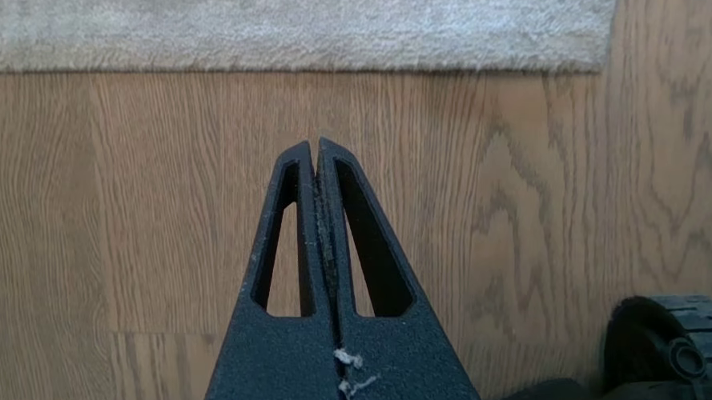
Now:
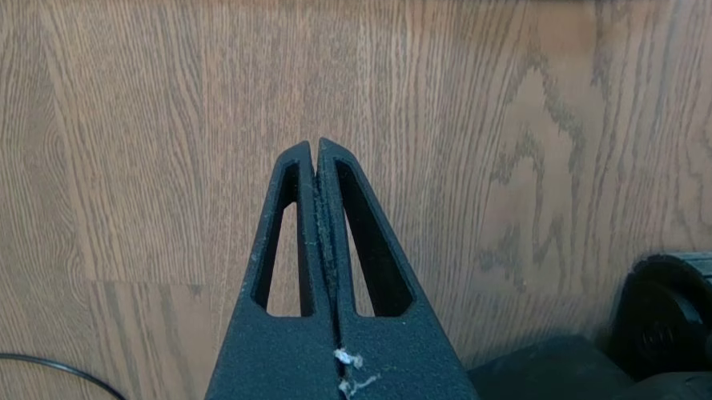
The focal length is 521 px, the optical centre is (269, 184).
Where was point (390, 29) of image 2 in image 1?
[376, 102]
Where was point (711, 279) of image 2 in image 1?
[673, 312]
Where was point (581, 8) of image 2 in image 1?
[530, 84]
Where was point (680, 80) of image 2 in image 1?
[623, 142]
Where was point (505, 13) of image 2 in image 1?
[469, 88]
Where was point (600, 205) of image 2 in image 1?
[572, 254]
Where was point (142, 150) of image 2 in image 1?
[166, 206]
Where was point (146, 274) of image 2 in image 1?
[163, 324]
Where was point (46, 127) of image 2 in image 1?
[85, 187]
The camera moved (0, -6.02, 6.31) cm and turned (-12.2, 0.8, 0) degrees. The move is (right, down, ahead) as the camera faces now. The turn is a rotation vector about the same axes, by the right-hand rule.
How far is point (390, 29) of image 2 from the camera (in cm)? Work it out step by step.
Same point in image 1: (376, 102)
Lens distortion: small
With the camera's turn undone = (376, 102) rotated by (12.2, -0.8, 0) degrees = (374, -17)
Disparity in y = -17 - 29 = -46 px
Pixels from centre = -17 - 184 = -201 px
Depth = (focal length * move down - pixels from centre * move ahead) / disparity = (521 * (-6.02) - (-201) * 6.31) / (-46) = (-3136.42 - (-1268.31)) / (-46) = -1868.11 / (-46) = 40.6 cm
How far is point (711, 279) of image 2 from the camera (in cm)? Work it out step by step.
Same point in image 1: (673, 312)
Lens distortion: small
With the camera's turn undone = (673, 312) rotated by (12.2, -0.8, 0) degrees = (650, 198)
Disparity in y = 198 - 279 = -81 px
Pixels from centre = 198 - 184 = 14 px
Depth = (focal length * move down - pixels from centre * move ahead) / disparity = (521 * (-6.02) - 14 * 6.31) / (-81) = (-3136.42 - 88.34) / (-81) = -3224.76 / (-81) = 39.8 cm
